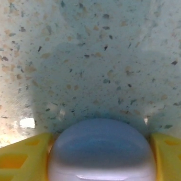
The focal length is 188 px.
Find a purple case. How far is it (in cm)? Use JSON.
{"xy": [102, 158], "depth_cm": 7.2}
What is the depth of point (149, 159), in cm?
7.6
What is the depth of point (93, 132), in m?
0.074
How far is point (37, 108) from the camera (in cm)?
8.9
